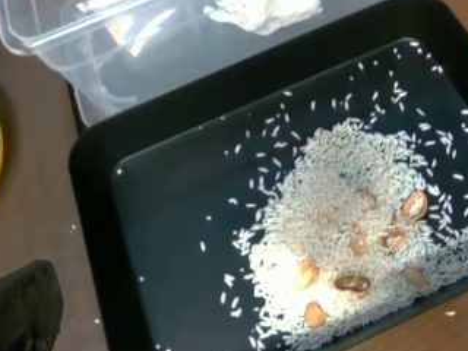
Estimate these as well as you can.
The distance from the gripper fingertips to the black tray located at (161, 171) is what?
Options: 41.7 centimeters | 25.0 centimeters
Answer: 25.0 centimeters
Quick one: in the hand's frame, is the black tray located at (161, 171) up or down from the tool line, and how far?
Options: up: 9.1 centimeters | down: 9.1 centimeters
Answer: down: 9.1 centimeters
